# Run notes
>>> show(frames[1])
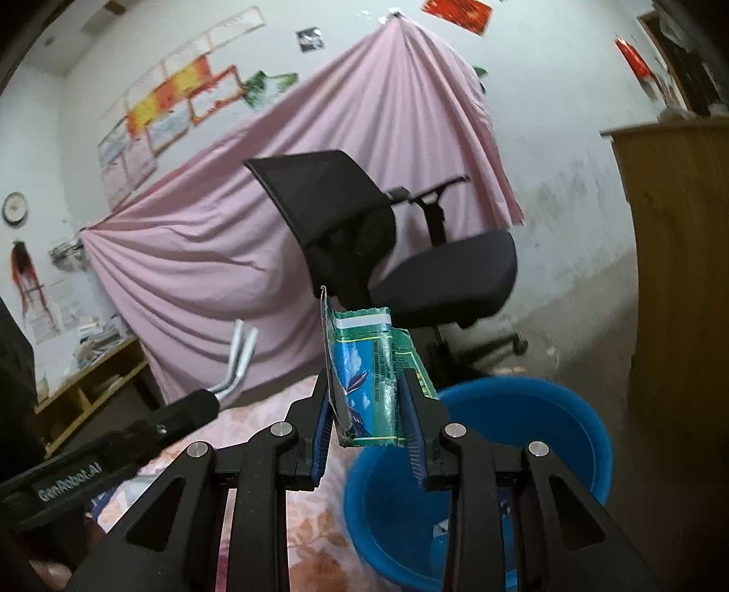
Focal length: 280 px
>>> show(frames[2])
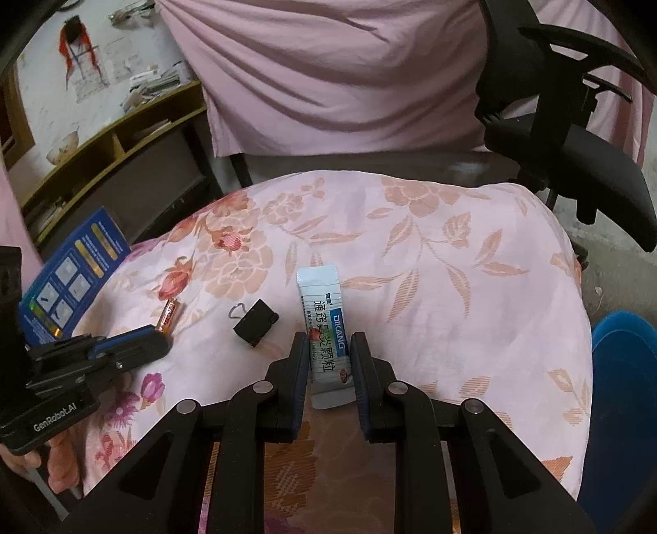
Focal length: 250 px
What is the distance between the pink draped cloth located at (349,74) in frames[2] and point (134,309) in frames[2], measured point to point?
The distance from the pink draped cloth located at (349,74) in frames[2] to point (134,309) in frames[2] is 0.864 m.
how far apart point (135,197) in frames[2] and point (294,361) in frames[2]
Between point (135,197) in frames[2] and point (294,361) in frames[2], the distance is 1.333 m.
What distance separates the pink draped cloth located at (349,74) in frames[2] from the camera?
Seen from the camera, the pink draped cloth located at (349,74) in frames[2] lies at a depth of 0.636 m.
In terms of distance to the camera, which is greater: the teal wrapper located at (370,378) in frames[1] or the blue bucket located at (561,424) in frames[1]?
When the teal wrapper located at (370,378) in frames[1] and the blue bucket located at (561,424) in frames[1] are compared by camera distance, the farther is the blue bucket.
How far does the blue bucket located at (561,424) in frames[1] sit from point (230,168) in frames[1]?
The distance of point (230,168) in frames[1] from the blue bucket located at (561,424) in frames[1] is about 1.204 m.
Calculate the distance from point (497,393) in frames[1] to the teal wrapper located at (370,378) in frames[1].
The distance of point (497,393) in frames[1] from the teal wrapper located at (370,378) in frames[1] is about 0.281 m.
